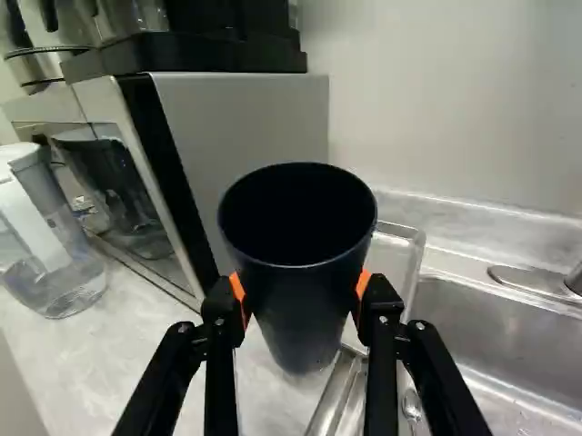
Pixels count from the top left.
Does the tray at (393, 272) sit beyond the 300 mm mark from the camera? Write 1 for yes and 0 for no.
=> 1
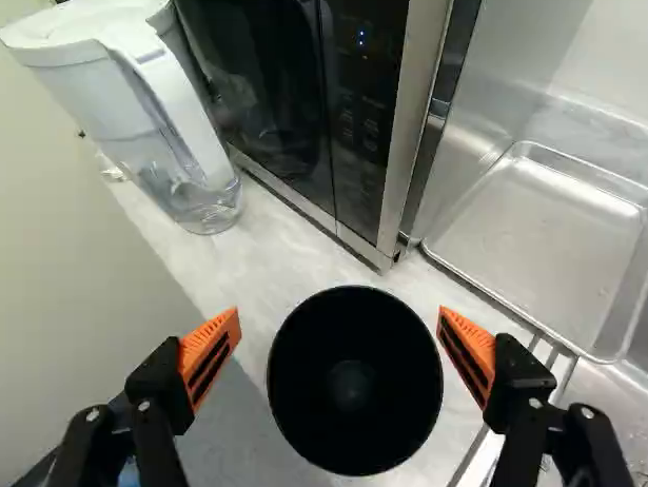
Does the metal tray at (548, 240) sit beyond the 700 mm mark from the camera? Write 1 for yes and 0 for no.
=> 0
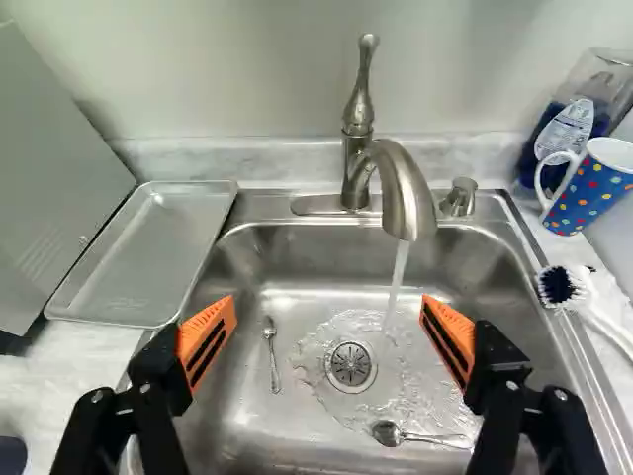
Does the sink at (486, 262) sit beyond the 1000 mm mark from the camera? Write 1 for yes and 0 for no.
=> 0
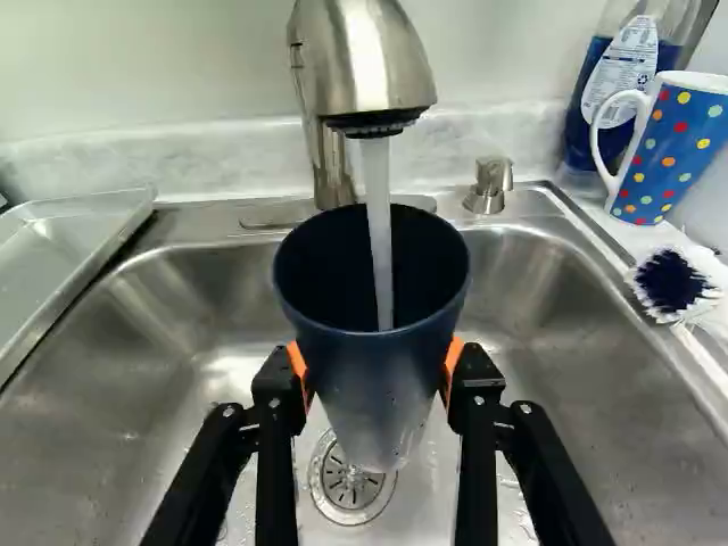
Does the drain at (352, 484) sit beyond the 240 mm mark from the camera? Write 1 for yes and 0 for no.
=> 1
